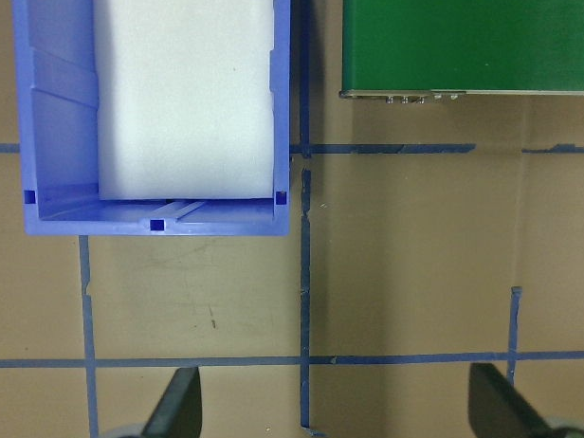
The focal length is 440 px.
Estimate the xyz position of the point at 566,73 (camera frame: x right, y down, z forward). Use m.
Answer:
(0.246, -0.131, 0.388)

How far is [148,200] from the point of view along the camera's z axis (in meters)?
0.44

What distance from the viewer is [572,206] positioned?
473mm

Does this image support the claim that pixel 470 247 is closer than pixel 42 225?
No

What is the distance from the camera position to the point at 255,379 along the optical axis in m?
0.50

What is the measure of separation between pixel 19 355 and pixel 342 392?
0.36m

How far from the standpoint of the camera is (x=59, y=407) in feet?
1.65

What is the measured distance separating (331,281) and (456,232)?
0.481 feet

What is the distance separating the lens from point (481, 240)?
1.567 feet

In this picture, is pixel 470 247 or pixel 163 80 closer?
pixel 163 80

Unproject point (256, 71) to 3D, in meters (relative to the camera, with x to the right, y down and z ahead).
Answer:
(-0.034, -0.143, 0.425)

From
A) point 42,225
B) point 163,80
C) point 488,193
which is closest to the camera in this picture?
point 42,225

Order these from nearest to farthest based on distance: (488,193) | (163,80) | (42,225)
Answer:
1. (42,225)
2. (163,80)
3. (488,193)

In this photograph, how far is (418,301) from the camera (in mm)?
487

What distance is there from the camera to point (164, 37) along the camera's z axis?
420 millimetres

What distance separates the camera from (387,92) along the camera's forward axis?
39.1 cm

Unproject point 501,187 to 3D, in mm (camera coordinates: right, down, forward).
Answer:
(226, -34, 470)

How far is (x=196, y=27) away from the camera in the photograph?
41.9 centimetres

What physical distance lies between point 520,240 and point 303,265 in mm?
239

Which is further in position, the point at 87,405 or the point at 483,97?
the point at 87,405

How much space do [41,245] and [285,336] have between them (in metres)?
0.28

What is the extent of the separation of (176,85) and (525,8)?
32.5 centimetres

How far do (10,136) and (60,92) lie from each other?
14.5 cm
